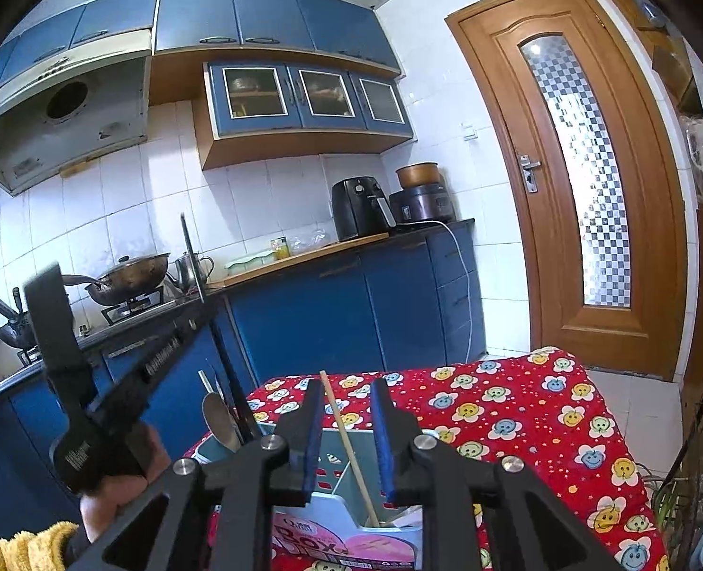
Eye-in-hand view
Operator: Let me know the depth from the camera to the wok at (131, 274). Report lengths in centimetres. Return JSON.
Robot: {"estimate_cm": 68.0}
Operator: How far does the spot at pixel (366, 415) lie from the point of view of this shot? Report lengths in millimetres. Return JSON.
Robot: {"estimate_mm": 371}
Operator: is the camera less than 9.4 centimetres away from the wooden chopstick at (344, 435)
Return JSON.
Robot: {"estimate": false}
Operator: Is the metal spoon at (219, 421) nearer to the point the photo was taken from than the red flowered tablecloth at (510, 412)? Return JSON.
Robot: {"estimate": true}
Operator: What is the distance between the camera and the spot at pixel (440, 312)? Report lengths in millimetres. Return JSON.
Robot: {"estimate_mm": 1267}
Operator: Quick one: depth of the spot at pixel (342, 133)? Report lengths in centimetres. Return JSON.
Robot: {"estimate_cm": 122.8}
